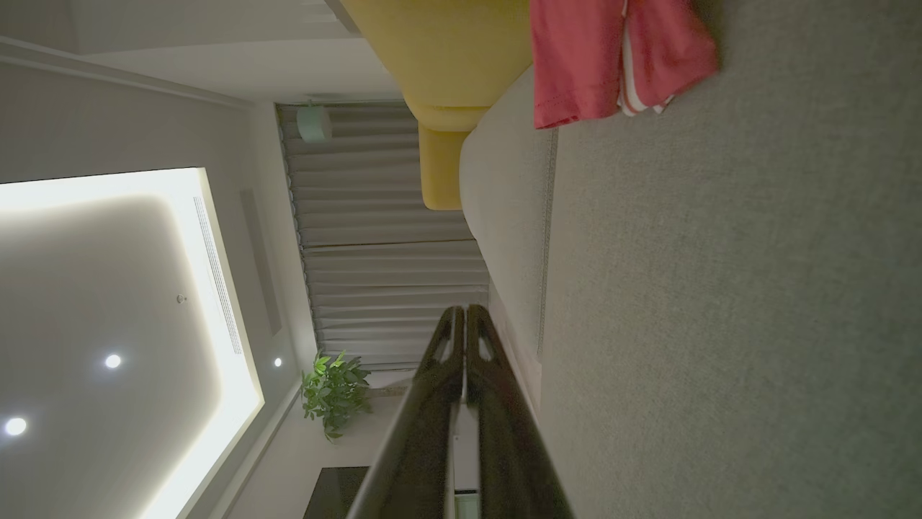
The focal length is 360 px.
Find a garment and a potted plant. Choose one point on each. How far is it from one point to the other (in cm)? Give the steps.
Garment: at (622, 51), depth ≈ 17.6 cm
Potted plant: at (334, 401), depth ≈ 314.4 cm
Offset in the image plane ≈ 164.4 cm
Depth offset = 314.4 − 17.6 = 296.8 cm
Total distance = √(offset in the image plane² + depth offset²) = √(164.4² + 296.8²) = 339.3 cm
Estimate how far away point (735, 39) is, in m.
0.135
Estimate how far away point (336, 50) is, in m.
1.622
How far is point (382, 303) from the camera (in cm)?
389.3
